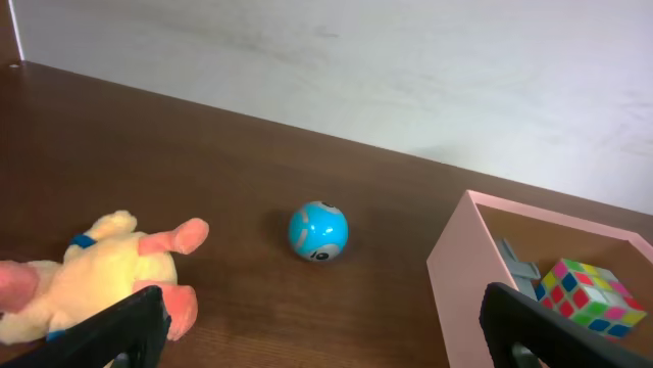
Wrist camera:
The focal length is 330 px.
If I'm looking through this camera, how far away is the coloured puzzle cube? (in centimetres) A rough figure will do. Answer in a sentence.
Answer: Looking through the camera, the coloured puzzle cube is about 32 centimeters away.
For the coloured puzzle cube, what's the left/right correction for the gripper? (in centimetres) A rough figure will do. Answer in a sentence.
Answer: The left/right gap between the gripper fingers and the coloured puzzle cube measures 25 centimeters right.
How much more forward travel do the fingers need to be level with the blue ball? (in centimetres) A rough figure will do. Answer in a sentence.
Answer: Depth-wise, along the approach, the blue ball lies in front of the fingers by 19 centimeters.
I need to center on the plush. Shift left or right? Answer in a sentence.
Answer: In this image, the plush sits on the gripper's left.
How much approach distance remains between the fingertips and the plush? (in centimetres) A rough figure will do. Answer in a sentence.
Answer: The forward distance from the fingertips along the approach axis to the plush is 8 centimeters.
